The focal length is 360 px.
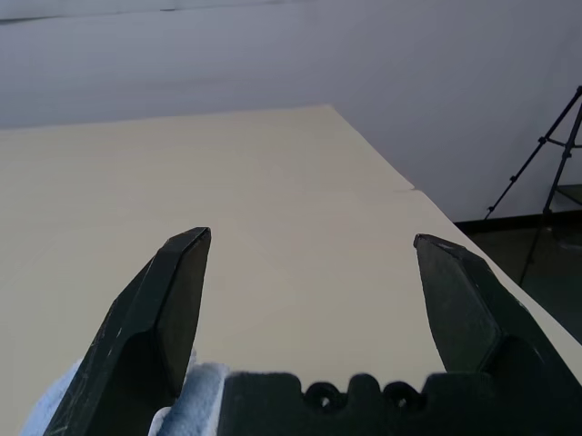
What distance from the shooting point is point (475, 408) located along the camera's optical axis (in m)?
0.064

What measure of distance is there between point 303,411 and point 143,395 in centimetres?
3.9

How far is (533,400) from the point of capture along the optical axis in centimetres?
7.2

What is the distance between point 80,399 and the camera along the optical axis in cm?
6.4

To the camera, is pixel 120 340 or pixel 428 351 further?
pixel 428 351

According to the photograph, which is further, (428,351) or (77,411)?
(428,351)

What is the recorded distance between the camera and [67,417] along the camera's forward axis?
61 millimetres

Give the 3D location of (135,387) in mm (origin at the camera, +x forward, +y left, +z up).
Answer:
(75, 32, -36)

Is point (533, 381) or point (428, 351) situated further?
point (428, 351)

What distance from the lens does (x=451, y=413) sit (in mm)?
63

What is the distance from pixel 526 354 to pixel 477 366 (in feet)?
0.041

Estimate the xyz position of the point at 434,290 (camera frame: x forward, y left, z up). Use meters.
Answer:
(0.110, -0.046, -0.022)

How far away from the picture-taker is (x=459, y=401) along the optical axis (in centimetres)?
6.5

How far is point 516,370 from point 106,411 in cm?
8.4

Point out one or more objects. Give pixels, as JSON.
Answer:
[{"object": "rag", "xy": [195, 400]}, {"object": "black tripod", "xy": [566, 154]}]

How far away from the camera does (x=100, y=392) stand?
0.208 feet

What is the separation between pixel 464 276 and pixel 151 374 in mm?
82

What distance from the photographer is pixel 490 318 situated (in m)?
0.081
